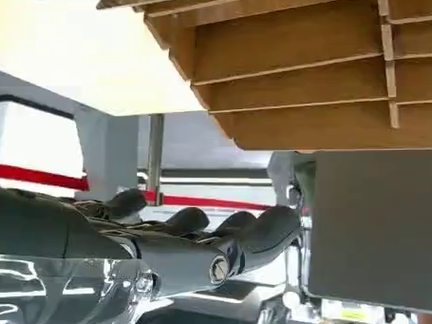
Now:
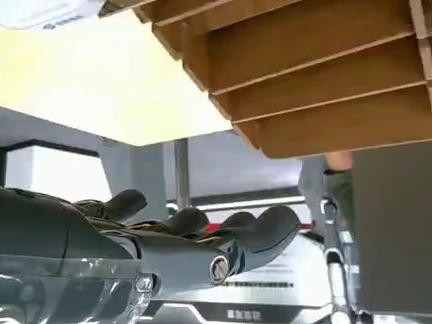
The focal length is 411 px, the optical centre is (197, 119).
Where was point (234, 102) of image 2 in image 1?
[213, 93]
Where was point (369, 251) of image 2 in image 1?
[321, 242]
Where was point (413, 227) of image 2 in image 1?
[363, 224]
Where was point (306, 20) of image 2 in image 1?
[288, 28]
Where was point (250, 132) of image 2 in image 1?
[225, 122]
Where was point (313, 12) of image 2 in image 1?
[296, 22]
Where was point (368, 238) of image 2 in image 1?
[322, 230]
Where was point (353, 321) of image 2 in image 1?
[303, 301]
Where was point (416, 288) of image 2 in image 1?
[358, 279]
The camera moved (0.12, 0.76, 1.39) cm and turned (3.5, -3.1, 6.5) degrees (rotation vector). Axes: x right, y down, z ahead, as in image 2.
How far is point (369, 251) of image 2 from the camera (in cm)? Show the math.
Match in image 1: (321, 242)
Lens distortion: small
Without the rotation = (321, 242) rotated by (-3.5, 3.1, -6.5) degrees = (364, 256)
Shift in x = 364 - 369 = -5 px, too small to triangulate
Estimated depth ≈ 29.8 cm
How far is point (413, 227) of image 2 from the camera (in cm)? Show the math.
Match in image 1: (363, 224)
Lens distortion: small
Without the rotation = (363, 224) rotated by (-3.5, 3.1, -6.5) degrees = (405, 232)
Shift in x = 405 - 413 = -8 px, too small to triangulate
Estimated depth ≈ 29.0 cm
